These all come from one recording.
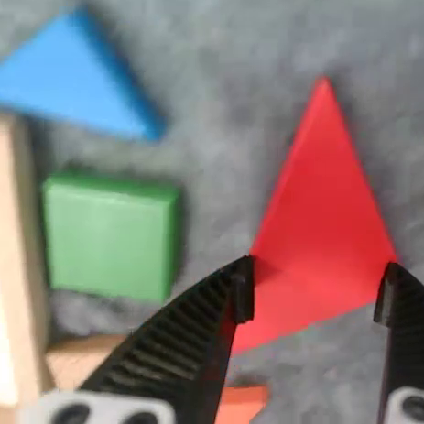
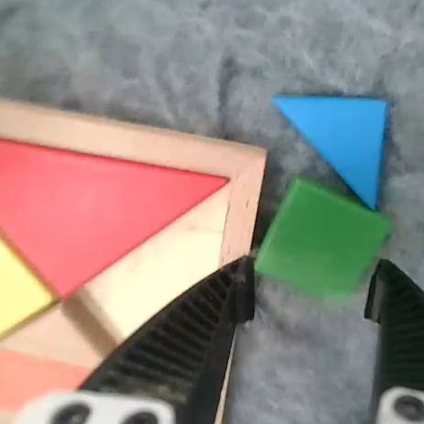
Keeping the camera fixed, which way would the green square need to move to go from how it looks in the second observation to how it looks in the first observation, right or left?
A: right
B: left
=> B
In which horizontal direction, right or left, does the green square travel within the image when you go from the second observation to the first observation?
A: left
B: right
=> A
